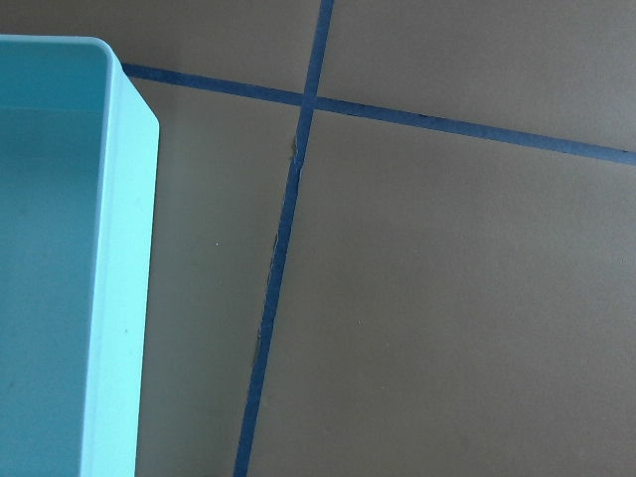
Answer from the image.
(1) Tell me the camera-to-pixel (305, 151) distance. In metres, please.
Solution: About 0.356 m.
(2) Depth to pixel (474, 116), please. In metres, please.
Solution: About 0.358 m.
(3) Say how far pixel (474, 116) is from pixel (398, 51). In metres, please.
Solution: About 0.078 m.
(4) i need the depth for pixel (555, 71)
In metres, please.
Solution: About 0.361 m.
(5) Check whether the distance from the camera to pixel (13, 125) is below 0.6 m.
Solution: Yes.
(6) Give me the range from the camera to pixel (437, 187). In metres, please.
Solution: About 0.355 m.
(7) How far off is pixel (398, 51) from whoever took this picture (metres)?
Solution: About 0.361 m.
